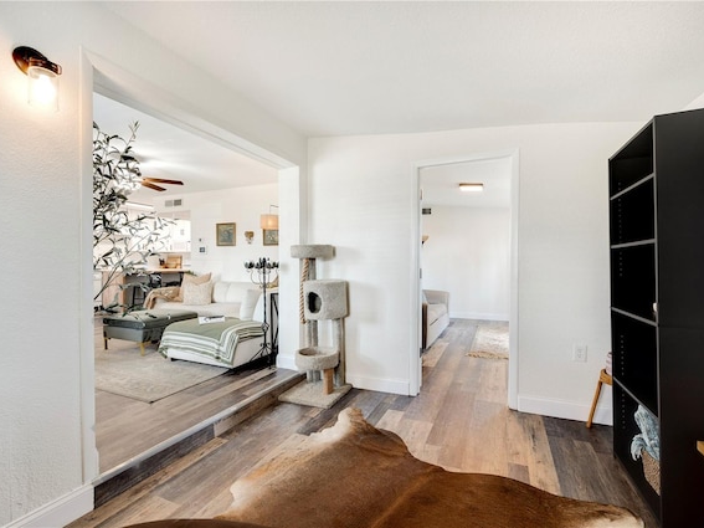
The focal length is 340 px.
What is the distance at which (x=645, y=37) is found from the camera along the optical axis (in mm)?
1614

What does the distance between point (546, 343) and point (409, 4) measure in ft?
8.17

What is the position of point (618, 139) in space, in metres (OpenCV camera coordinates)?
(2.00, -0.93, 2.52)

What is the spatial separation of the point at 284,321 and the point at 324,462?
7.41ft

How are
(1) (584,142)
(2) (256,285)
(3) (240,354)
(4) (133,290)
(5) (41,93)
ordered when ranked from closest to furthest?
(5) (41,93)
(1) (584,142)
(3) (240,354)
(2) (256,285)
(4) (133,290)

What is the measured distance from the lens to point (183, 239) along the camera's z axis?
792cm

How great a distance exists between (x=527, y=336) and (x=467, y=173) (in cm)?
219

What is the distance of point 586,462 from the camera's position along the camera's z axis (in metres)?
2.02

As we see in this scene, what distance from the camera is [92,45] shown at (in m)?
1.61

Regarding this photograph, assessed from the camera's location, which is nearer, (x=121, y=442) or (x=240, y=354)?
(x=121, y=442)

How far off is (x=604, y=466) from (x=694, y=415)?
2.66 feet

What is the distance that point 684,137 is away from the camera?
1.41 metres

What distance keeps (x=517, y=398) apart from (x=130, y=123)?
4079mm

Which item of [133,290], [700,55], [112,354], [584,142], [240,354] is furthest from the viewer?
[133,290]

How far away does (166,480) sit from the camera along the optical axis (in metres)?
1.89

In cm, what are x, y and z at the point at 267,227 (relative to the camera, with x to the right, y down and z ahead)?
(-117, -50, 478)

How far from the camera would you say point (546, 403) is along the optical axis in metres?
2.66

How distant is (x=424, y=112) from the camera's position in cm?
258

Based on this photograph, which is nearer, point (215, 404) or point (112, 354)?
point (215, 404)

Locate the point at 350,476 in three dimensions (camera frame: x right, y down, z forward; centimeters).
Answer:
(0, 73, 118)

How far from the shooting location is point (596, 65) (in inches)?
73.1

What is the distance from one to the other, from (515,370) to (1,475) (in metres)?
3.02

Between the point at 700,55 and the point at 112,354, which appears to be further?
the point at 112,354
